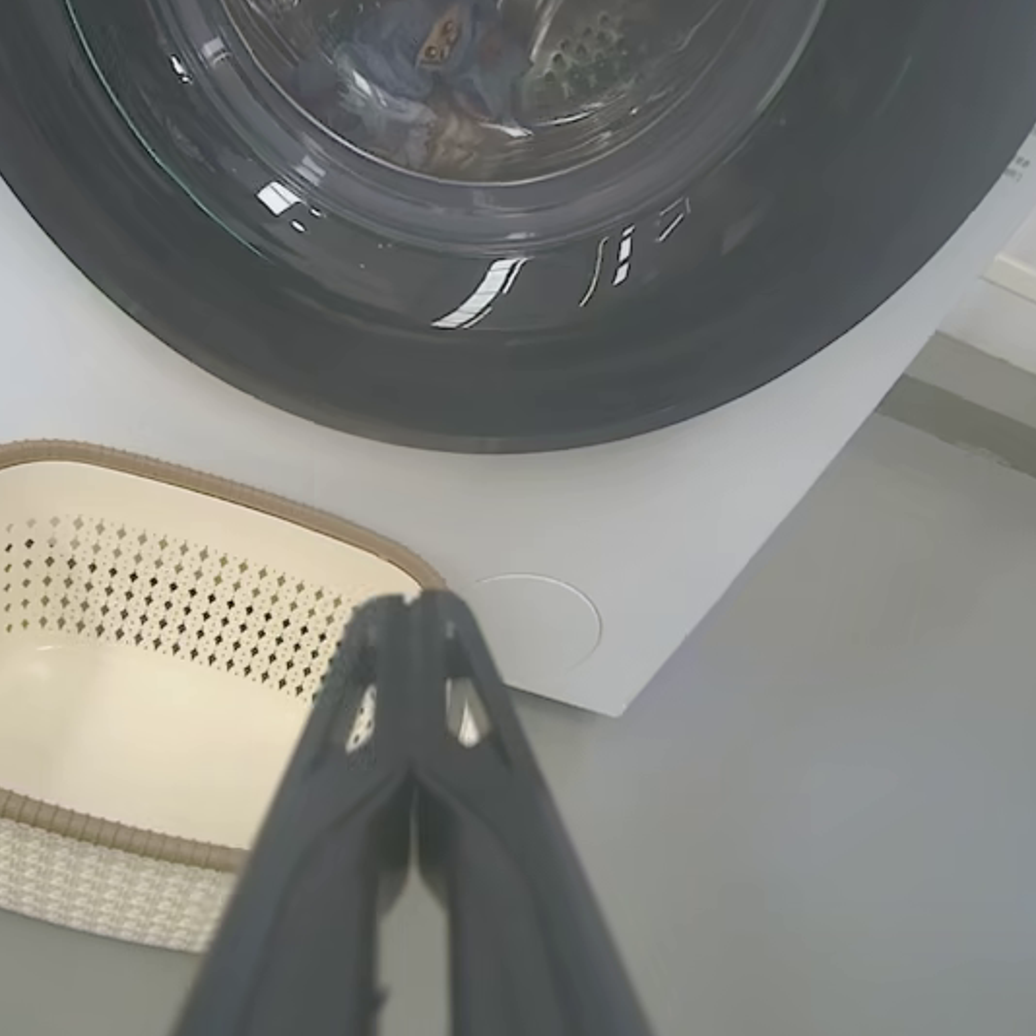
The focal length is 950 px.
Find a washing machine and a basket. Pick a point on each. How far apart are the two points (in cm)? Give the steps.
Washing machine: pixel (416, 142), depth ≈ 47.7 cm
Basket: pixel (80, 662), depth ≈ 57.5 cm
Difference across the image ≈ 35.1 cm
Depth difference = 57.5 − 47.7 = 9.8 cm
Straight-line distance = √(difference across the image² + depth difference²) = √(35.1² + 9.8²) = 36.4 cm
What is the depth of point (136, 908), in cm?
41.2
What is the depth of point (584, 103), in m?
0.451
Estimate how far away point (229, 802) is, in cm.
54.2
